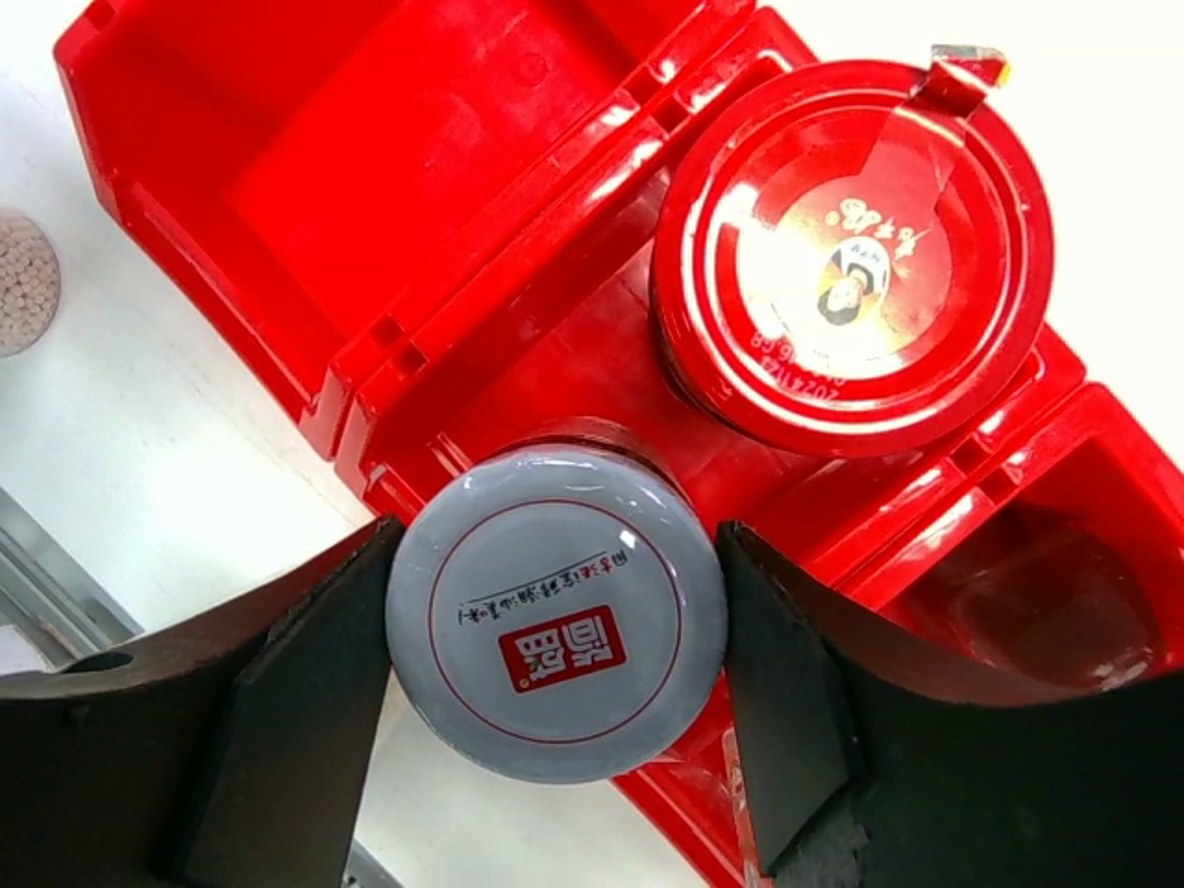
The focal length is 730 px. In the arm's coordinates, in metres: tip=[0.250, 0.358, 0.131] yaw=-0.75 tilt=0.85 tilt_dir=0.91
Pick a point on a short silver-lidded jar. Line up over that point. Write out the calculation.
Short silver-lidded jar: pixel (555, 639)
Spot straight below the gripper: (561, 535)
Offset right in the image ~ 0.003 m
Offset up in the image ~ -0.012 m
Image right, in the arm's axes = (cos(yaw), sin(yaw)) = (cos(-0.75), sin(-0.75)) = (0.732, -0.682)
Image up, in the arm's axes = (-sin(yaw), cos(yaw)) = (0.682, 0.732)
Move = offset right * image right + offset up * image up = 0.003 * (0.732, -0.682) + (-0.012) * (0.682, 0.732) = (-0.006, -0.011) m
Target = tip + move = (0.250, 0.358) + (-0.006, -0.011) = (0.244, 0.347) m
Length of the move = sqrt((-0.006)**2 + (-0.011)**2) = 0.013 m
Lined up before the move (within 0.02 m)? 0.013 < 0.02, so yes
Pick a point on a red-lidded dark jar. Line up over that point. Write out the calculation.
Red-lidded dark jar: pixel (851, 259)
Spot straight below the gripper: (561, 535)
Offset right in the image ~ 0.051 m
Offset up in the image ~ 0.050 m
Image right, in the arm's axes = (cos(yaw), sin(yaw)) = (cos(-0.75), sin(-0.75)) = (0.732, -0.682)
Image up, in the arm's axes = (-sin(yaw), cos(yaw)) = (0.682, 0.732)
Move = offset right * image right + offset up * image up = 0.051 * (0.732, -0.682) + 0.050 * (0.682, 0.732) = (0.071, 0.002) m
Target = tip + move = (0.250, 0.358) + (0.071, 0.002) = (0.321, 0.360) m
Length of the move = sqrt(0.071**2 + 0.002**2) = 0.071 m
Lined up before the move (within 0.02 m)? 0.071 >= 0.02, so no
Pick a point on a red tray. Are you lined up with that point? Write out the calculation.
Red tray: pixel (241, 167)
Spot straight below the gripper: (561, 535)
Offset right in the image ~ -0.131 m
Offset up in the image ~ 0.114 m
Image right, in the arm's axes = (cos(yaw), sin(yaw)) = (cos(-0.75), sin(-0.75)) = (0.732, -0.682)
Image up, in the arm's axes = (-sin(yaw), cos(yaw)) = (0.682, 0.732)
Move = offset right * image right + offset up * image up = -0.131 * (0.732, -0.682) + 0.114 * (0.682, 0.732) = (-0.018, 0.173) m
Target = tip + move = (0.250, 0.358) + (-0.018, 0.173) = (0.232, 0.531) m
Length of the move = sqrt((-0.018)**2 + 0.173**2) = 0.174 m
Lined up (within 0.02 m)? 0.174 >= 0.02, so no
